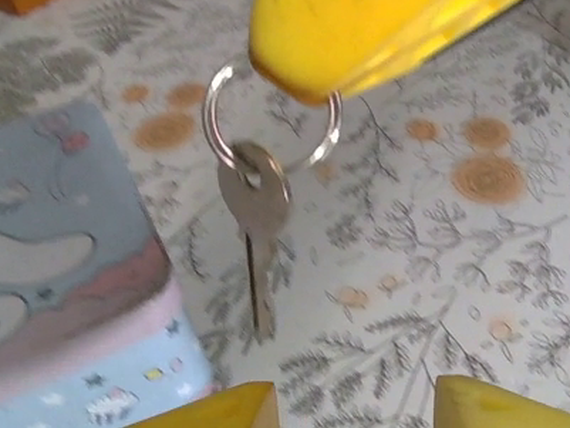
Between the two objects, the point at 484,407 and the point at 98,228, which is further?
the point at 98,228

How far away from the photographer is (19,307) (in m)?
0.182

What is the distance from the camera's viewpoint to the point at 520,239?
26.3 centimetres

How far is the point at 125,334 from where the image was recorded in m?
0.178

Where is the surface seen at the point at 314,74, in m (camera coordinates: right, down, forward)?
(0.005, -0.021, 0.084)

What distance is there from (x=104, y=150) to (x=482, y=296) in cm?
17.5

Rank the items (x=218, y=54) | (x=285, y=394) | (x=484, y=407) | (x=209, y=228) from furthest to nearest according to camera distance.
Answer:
1. (x=218, y=54)
2. (x=209, y=228)
3. (x=285, y=394)
4. (x=484, y=407)

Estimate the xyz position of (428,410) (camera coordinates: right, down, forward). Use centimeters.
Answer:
(5.6, 7.7, 21.3)

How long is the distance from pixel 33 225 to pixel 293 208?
0.435 ft

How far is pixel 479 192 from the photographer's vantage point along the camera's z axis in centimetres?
28.9

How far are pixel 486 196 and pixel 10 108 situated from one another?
0.328 meters

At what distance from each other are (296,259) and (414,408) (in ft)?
0.305

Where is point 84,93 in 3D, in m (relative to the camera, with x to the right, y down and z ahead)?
(-0.141, -0.086, 0.408)

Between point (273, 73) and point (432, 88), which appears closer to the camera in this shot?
point (273, 73)

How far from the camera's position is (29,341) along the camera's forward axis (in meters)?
0.172

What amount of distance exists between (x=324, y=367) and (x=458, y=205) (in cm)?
11.4

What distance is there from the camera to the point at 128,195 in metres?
0.211

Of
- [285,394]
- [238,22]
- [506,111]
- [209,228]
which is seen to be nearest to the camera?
[285,394]

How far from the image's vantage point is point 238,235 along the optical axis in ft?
0.959

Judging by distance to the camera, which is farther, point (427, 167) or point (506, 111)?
point (506, 111)

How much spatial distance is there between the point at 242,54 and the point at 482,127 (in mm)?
184

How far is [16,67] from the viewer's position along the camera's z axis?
1.465 feet

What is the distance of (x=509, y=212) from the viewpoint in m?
0.276
